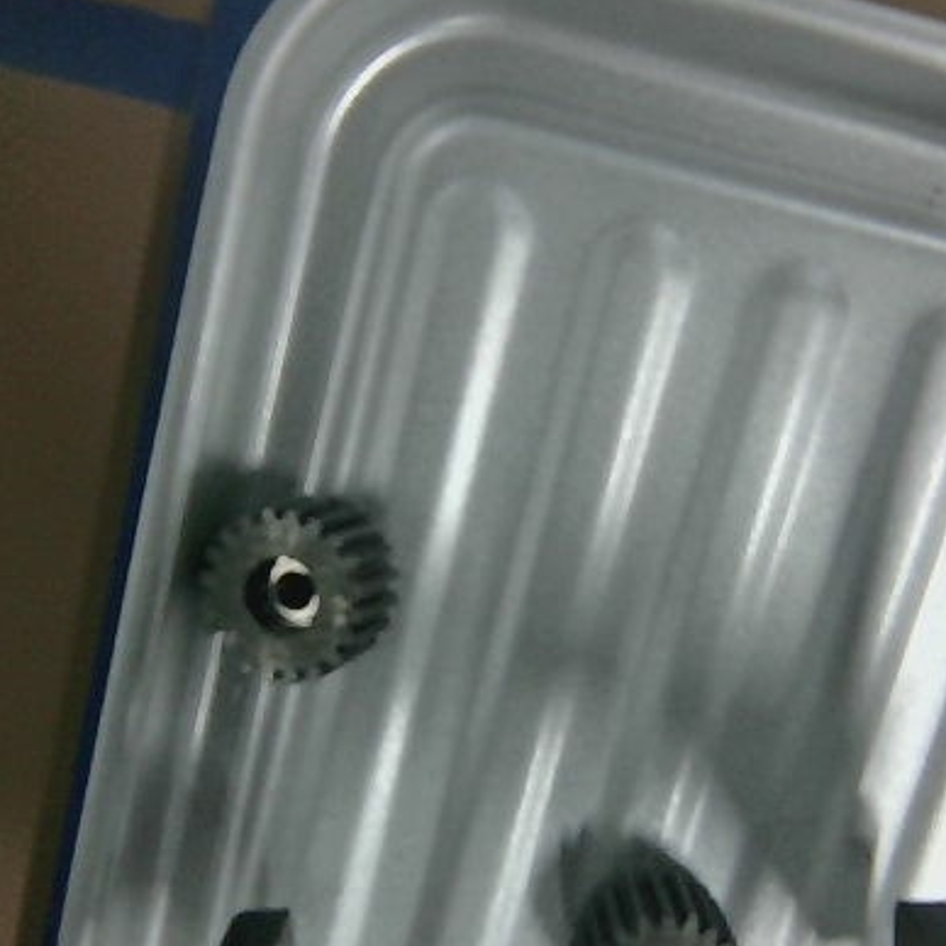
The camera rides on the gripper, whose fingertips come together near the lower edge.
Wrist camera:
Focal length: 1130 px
- end-effector offset to the small dark bearing gear at (296, 579): Left by 4 cm, up by 5 cm, back by 2 cm.
